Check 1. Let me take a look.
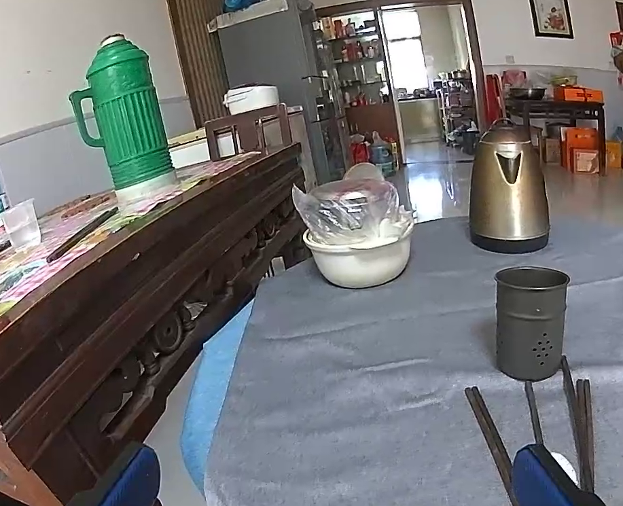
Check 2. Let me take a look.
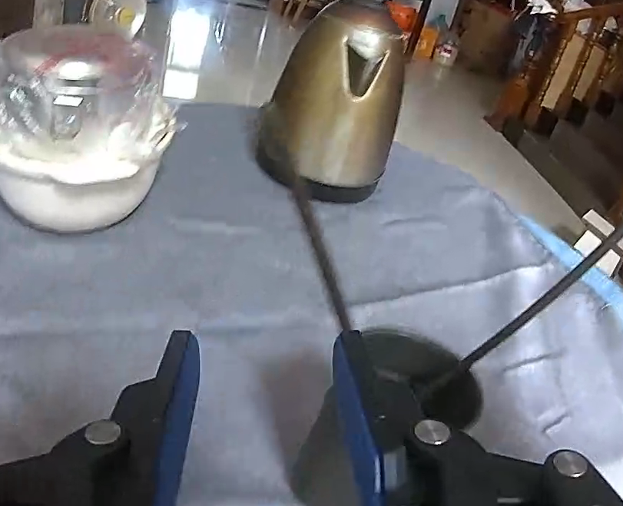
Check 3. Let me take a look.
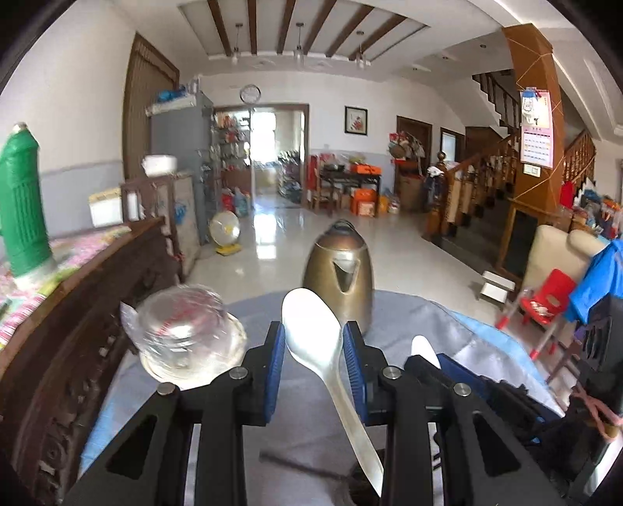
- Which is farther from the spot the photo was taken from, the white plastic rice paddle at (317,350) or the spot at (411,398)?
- The white plastic rice paddle at (317,350)
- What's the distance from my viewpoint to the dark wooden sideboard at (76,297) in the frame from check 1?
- 36.9 centimetres
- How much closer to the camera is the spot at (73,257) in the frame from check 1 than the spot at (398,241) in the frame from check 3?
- 244.2 centimetres
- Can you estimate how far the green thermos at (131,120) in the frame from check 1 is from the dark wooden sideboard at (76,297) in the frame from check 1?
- 43.2 centimetres
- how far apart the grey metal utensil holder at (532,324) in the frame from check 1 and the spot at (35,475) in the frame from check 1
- 50.0 centimetres
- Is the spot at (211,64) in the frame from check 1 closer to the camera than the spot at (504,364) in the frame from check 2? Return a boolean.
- False
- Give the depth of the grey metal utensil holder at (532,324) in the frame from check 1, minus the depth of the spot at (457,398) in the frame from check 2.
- 13.4 centimetres
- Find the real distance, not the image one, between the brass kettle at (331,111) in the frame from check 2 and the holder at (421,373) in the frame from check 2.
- 29.8 centimetres
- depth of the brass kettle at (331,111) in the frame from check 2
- 46.1 centimetres
